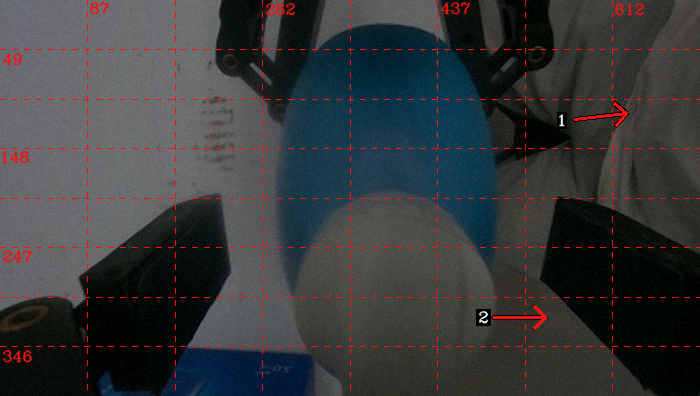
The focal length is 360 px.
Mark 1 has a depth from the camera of 392 millimetres.
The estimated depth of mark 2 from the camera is 1044 millimetres.
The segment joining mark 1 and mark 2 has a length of 834 millimetres.
